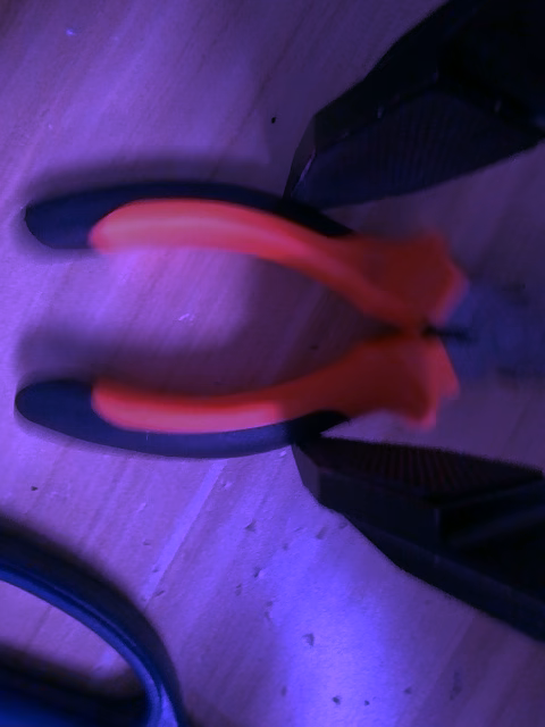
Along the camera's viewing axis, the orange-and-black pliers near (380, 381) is 93 mm out.
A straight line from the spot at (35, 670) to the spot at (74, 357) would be 76 mm long.
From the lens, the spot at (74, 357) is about 104 mm away.
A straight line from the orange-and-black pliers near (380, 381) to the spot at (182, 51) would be 89 mm long.
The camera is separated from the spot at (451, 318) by 94 mm.
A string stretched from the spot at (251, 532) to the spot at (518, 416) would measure 72 mm.
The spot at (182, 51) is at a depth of 102 mm.
